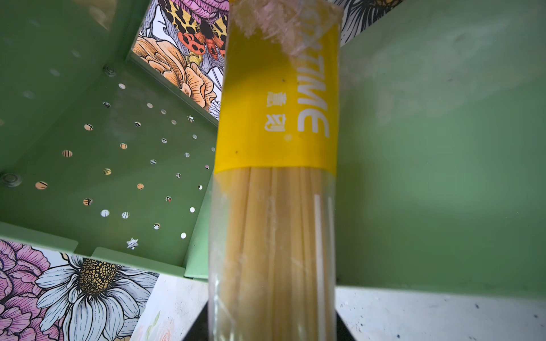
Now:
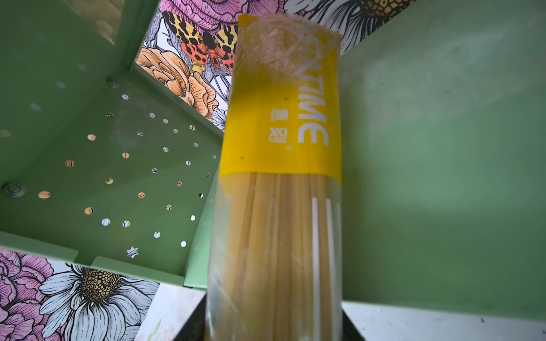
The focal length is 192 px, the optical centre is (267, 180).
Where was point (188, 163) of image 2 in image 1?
[187, 154]
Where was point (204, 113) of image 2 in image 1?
[201, 105]
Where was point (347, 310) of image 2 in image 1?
[345, 299]
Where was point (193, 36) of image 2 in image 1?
[190, 24]
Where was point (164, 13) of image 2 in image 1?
[160, 0]
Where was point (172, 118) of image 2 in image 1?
[169, 109]
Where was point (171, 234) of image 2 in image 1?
[170, 225]
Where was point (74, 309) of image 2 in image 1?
[72, 303]
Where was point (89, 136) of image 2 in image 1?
[85, 126]
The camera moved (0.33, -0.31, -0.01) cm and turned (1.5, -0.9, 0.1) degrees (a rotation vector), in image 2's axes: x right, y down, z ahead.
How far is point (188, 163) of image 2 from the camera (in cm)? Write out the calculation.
Match in image 1: (187, 154)
Lens distortion: small
Without the rotation = (187, 154) rotated by (-1.5, 0.9, -0.1) degrees = (191, 159)
Shift in y = 159 - 163 = -4 px, too small to triangulate
Depth ≈ 25.2 cm
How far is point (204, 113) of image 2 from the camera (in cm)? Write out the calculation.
Match in image 1: (201, 105)
Lens distortion: small
Without the rotation = (201, 105) rotated by (-1.5, 0.9, -0.1) degrees = (205, 111)
Shift in y = 111 - 113 = -2 px, too small to triangulate
Depth ≈ 54.7 cm
